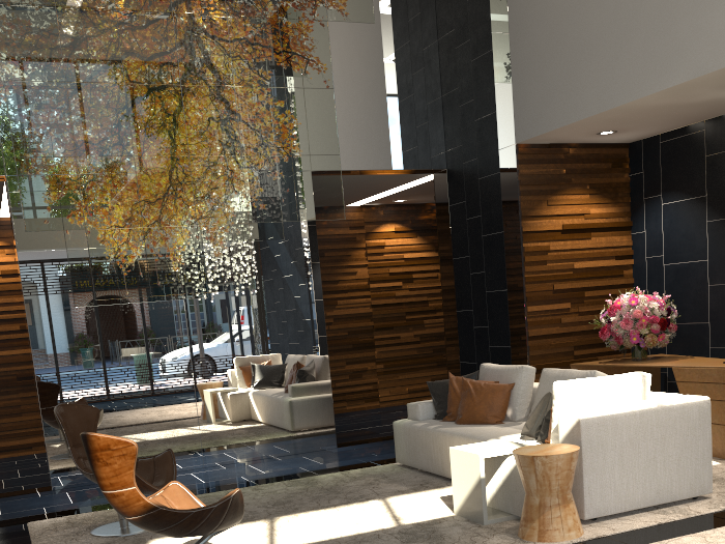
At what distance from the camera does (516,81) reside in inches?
338

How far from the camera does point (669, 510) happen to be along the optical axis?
538cm

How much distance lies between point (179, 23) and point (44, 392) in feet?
11.1

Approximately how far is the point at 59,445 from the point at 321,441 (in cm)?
255

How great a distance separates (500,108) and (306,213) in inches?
84.7

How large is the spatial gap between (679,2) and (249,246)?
3.86 m

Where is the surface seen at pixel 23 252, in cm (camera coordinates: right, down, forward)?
(-299, -15, 821)

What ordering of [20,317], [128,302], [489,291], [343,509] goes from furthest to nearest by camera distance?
[20,317] → [489,291] → [128,302] → [343,509]

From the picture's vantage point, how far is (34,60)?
751 cm

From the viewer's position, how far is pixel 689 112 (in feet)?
25.4

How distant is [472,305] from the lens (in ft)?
31.2

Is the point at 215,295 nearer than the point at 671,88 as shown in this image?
No

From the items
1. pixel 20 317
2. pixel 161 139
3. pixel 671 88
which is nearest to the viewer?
pixel 671 88

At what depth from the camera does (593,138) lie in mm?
8667

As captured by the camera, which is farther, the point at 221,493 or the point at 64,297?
the point at 64,297

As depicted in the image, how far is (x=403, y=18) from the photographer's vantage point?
9.80 meters

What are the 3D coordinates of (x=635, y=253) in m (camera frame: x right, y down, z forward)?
(2.73, -0.18, 9.03)

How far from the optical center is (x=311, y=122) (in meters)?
8.34

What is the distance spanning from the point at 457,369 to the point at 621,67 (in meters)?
3.84

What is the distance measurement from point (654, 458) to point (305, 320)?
4495 mm

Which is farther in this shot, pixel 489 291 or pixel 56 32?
pixel 489 291

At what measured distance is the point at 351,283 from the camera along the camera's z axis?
12.5 meters

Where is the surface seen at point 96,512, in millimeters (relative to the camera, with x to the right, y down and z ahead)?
(-2098, 1874, 6897)
